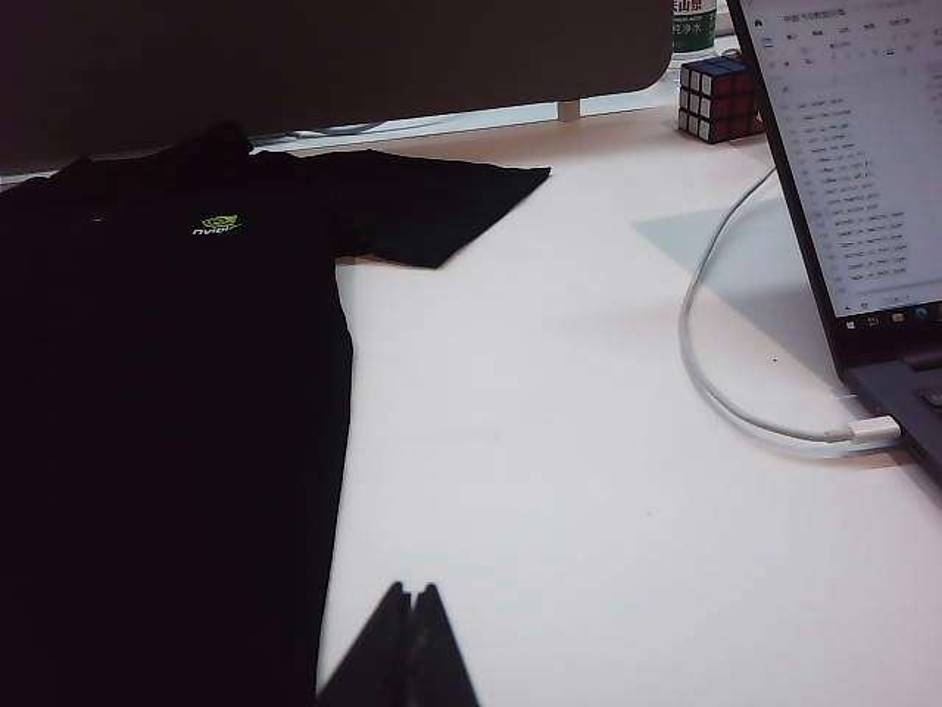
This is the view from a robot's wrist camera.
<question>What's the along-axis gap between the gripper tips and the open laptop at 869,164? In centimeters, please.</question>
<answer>23.9</answer>
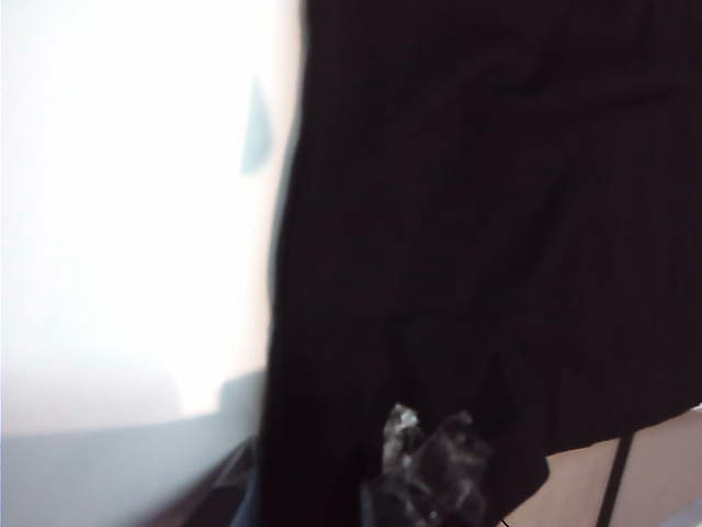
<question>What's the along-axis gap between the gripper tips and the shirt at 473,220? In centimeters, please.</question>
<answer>7.3</answer>
